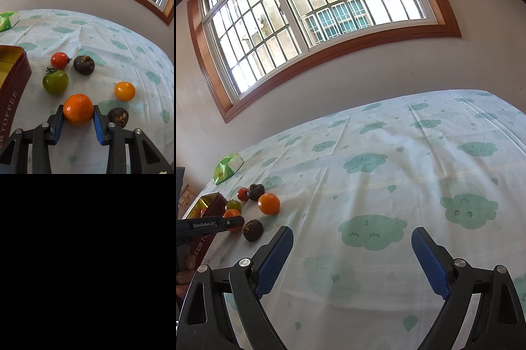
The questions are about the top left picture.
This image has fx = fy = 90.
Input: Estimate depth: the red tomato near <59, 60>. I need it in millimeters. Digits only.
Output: 148
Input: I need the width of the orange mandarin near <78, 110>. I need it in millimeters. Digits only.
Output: 36
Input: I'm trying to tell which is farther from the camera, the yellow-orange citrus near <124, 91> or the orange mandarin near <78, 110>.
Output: yellow-orange citrus
